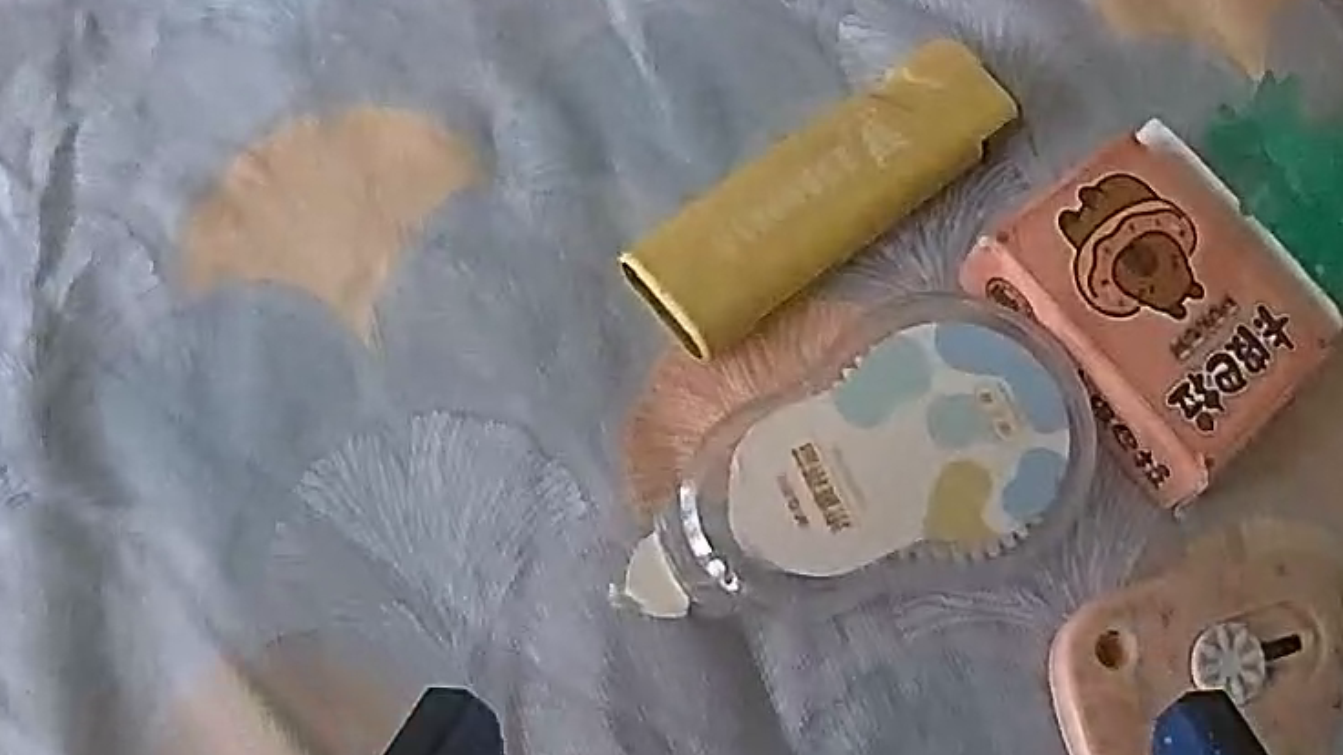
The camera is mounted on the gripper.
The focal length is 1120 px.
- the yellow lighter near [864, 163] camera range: 19 centimetres
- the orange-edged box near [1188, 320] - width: 6 centimetres
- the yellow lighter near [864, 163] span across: 2 centimetres
